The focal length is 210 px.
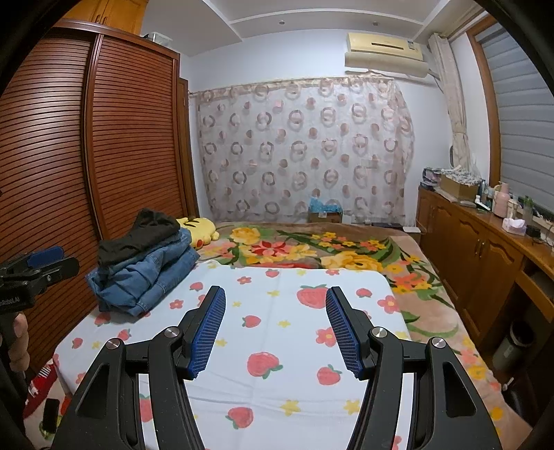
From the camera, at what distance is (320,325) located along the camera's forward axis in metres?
0.338

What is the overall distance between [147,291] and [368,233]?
50.89 inches

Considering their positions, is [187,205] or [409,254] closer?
[409,254]

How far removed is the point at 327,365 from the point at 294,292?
0.621 feet

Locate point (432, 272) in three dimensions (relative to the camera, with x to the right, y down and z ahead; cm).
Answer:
(73.9, 18.0, 82.0)

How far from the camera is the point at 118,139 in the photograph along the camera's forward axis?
2.310 feet

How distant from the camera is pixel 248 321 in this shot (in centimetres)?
35.9

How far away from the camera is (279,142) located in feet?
6.272

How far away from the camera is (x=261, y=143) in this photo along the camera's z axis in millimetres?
1940

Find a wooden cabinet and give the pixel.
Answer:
(484, 249)

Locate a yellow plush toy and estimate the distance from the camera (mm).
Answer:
(197,230), 1180 mm

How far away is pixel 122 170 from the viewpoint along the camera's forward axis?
2.519 feet

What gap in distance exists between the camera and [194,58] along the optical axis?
168.0 centimetres

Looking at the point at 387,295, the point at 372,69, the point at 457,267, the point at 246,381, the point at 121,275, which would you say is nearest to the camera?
the point at 246,381

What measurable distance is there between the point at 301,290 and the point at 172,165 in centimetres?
112.0

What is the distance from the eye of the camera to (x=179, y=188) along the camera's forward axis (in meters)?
1.250

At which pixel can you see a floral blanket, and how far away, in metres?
(329, 256), 1.099 metres

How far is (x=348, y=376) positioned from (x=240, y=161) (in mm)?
2075

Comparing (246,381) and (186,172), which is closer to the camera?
(246,381)

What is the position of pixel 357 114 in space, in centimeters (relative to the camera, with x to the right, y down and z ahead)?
(74.0, -109.7, 166.4)
